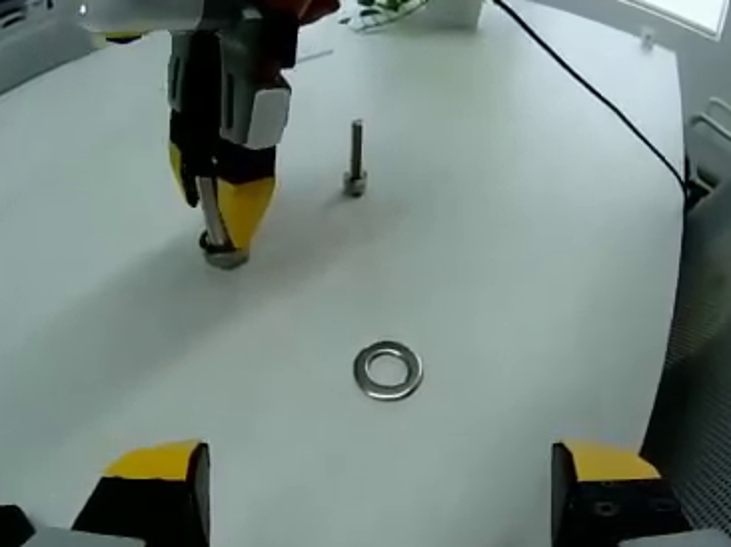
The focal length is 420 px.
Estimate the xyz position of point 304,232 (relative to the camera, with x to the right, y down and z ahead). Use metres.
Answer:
(-0.043, -0.029, 0.299)

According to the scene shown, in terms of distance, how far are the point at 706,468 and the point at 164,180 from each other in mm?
453

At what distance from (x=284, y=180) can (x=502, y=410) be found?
249 mm

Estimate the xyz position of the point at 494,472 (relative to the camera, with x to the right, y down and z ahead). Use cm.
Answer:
(6.1, 9.5, 18.0)

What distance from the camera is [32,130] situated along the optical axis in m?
0.45

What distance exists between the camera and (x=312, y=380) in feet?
0.70

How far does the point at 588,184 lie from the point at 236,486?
0.40 metres

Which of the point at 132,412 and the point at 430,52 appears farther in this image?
the point at 430,52

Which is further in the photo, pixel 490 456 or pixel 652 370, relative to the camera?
pixel 652 370

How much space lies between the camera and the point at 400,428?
0.646 ft

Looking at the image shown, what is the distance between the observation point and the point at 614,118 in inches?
21.16

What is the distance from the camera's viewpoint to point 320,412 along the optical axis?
0.661ft

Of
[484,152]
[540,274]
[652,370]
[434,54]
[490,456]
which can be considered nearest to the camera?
[490,456]

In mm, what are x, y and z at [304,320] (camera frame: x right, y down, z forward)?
(-35, 27, 243)

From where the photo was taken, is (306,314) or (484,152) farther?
(484,152)

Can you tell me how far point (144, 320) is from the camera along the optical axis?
9.23 inches

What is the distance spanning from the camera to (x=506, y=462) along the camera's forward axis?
0.18 meters

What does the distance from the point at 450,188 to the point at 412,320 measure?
0.496 ft

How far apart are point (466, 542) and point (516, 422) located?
0.07m

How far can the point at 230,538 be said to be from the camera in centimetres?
15.2

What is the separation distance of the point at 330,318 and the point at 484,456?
4.55 inches

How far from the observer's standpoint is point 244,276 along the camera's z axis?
0.873ft

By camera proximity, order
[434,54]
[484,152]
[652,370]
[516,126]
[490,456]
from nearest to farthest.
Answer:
[490,456]
[652,370]
[484,152]
[516,126]
[434,54]
